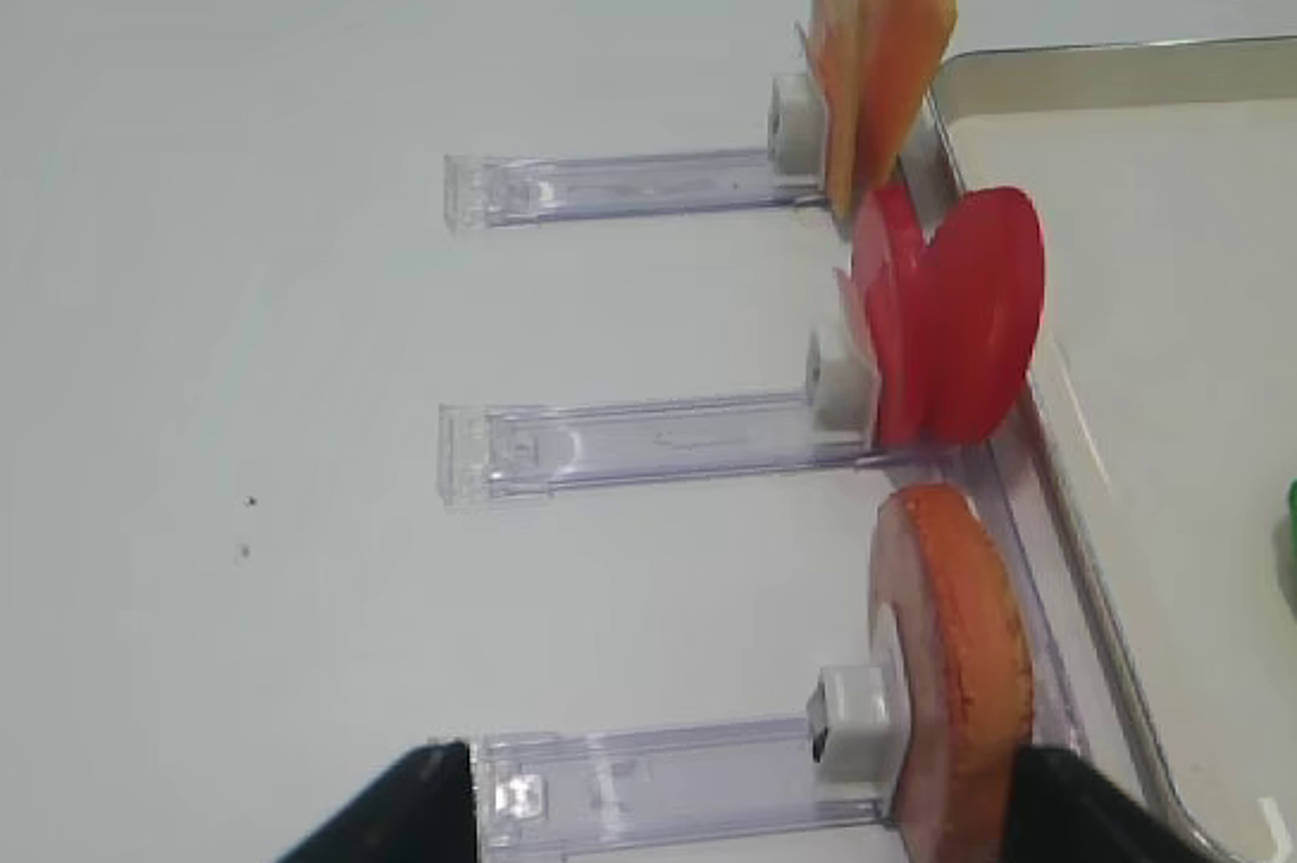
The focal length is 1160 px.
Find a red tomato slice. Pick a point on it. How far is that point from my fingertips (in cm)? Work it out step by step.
Where the fingertips would meet: at (742, 788), depth ≈ 12.1 cm
Red tomato slice: at (985, 263), depth ≈ 34.1 cm
Forward = object depth - fingertip depth = 34.1 - 12.1 = 22.0 cm
Right of the fingertips ≈ 7.3 cm
Down from the fingertips ≈ -10.2 cm
Total distance = √(forward² + right² + down²) = √(22.0² + 7.3² + (-10.2)²) = 25.3 cm
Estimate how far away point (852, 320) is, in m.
0.37
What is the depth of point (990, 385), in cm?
34.9
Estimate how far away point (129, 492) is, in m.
0.39
